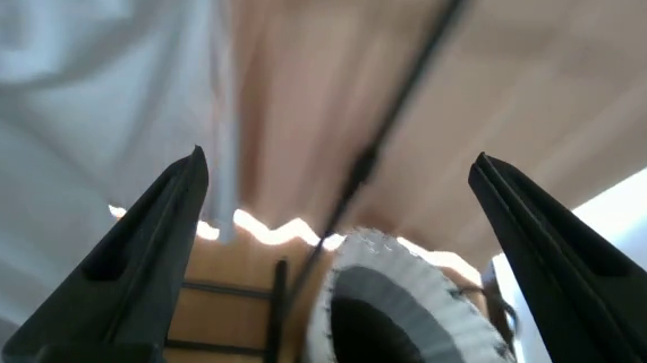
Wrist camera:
What's the front-to-back distance from the point at (335, 103) to the point at (228, 249), relative to the camera in centimetres? No need to be exact. Digits only.
=> 37
What's the front-to-back distance from the point at (547, 80) to the point at (355, 260), relative to the camera in centimetres? No need to be exact. Digits only.
=> 15
What's the front-to-back distance from the point at (23, 118) to the point at (483, 105), relative to the camera in centimetres? No need to be exact. Digits only.
=> 41
What's the camera's distance to the point at (640, 181) in centimetres? No need to be exact. Digits only.
=> 84
how far apart the point at (355, 260) and the point at (228, 249)
I need it in centimetres. No need to be exact. Digits only.
=> 45
Can you measure the point at (23, 118) to the point at (335, 103) in centimetres? No need to be exact. Digits only.
=> 51
